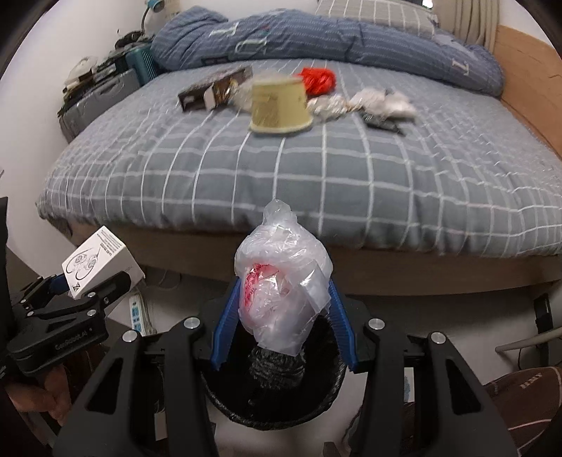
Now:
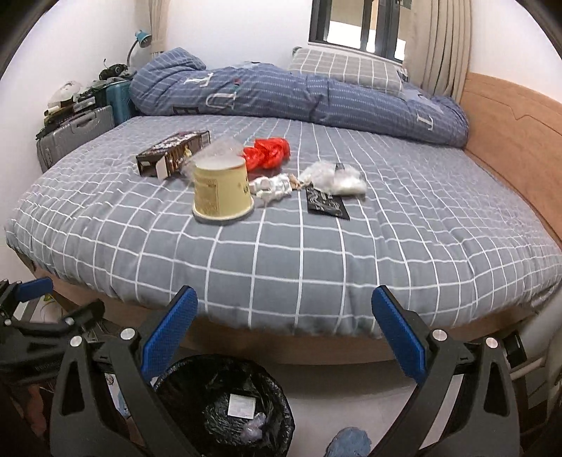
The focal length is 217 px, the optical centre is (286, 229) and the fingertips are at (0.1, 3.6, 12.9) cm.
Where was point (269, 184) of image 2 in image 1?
[325, 103]
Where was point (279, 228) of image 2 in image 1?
[342, 139]
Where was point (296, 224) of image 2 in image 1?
[358, 136]
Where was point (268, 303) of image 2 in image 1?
[339, 207]
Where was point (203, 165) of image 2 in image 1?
[261, 82]
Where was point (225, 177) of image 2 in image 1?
[286, 91]
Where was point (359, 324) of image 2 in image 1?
[424, 235]
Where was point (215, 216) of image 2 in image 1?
[277, 127]
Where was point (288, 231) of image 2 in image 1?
[351, 142]
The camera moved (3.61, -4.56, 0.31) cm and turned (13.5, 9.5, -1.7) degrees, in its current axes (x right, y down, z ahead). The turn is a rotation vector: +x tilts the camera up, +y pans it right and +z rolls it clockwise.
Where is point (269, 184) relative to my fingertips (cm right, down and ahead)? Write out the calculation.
In image 1: (325, 103)
Lens distortion: too large to triangulate
Depth by eye: about 31.0 cm
Right of the camera = (x - centre x) * depth / focal length = (269 - 286) * 31.0 / 217 = -2.4 cm
Down from the camera = (y - centre y) * depth / focal length = (184 - 229) * 31.0 / 217 = -6.4 cm
Offset = (right, down, depth) - fingertips = (-2.4, -6.4, 31.0) - (0.1, 3.6, 12.9) = (-2.5, -10.0, 18.1) cm
Would closing now pinch that exact spot? no
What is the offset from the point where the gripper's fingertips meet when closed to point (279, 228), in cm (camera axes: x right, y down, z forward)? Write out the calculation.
In image 1: (342, 139)
Lens distortion: too large to triangulate
Depth by eye: about 25.7 cm
Right of the camera = (x - centre x) * depth / focal length = (279 - 286) * 25.7 / 217 = -0.8 cm
Down from the camera = (y - centre y) * depth / focal length = (228 - 229) * 25.7 / 217 = -0.1 cm
Offset = (right, down, depth) - fingertips = (-0.8, -0.1, 25.7) - (0.1, 3.6, 12.9) = (-0.9, -3.7, 12.8) cm
Would closing now pinch that exact spot? no
